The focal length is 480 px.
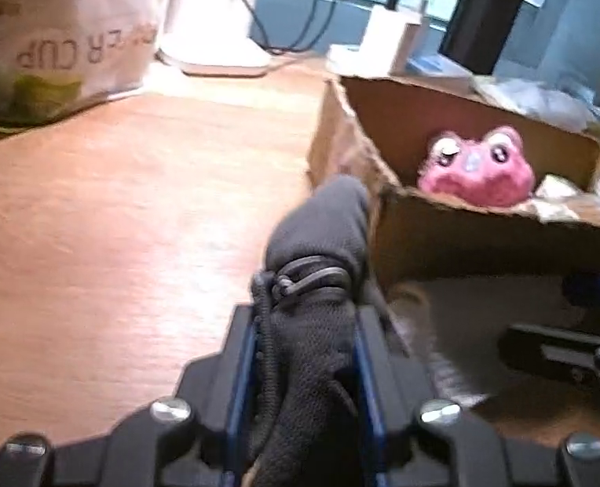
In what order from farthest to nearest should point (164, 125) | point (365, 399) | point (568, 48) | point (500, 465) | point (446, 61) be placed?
point (568, 48), point (446, 61), point (164, 125), point (365, 399), point (500, 465)

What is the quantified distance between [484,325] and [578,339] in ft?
0.174

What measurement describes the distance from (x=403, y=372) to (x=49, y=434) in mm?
122

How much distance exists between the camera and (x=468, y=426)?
3.05 inches

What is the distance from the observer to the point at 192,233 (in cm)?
24.0

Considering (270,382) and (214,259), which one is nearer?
(270,382)

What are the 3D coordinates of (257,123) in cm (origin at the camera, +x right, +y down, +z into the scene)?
(-3.1, -8.9, 34.7)

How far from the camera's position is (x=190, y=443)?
0.078 m

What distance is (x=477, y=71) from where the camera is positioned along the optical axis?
669mm

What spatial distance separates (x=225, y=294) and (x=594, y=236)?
197 millimetres

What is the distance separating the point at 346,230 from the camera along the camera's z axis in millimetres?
128

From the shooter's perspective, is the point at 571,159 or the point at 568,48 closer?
the point at 571,159

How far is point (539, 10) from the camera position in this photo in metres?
2.042

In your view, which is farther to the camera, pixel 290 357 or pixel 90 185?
pixel 90 185

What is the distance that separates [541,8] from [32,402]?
8.610 feet

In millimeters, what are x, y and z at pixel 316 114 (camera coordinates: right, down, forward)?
(14, -108, 392)

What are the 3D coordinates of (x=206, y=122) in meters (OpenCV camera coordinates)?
(-0.066, -0.085, 0.328)

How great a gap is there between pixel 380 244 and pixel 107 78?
0.704 feet

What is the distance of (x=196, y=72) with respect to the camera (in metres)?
0.382

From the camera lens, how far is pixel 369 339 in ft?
0.338

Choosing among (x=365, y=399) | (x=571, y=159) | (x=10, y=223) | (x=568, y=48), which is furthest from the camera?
(x=568, y=48)

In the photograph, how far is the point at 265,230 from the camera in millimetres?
257

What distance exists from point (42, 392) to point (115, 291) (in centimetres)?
5.9
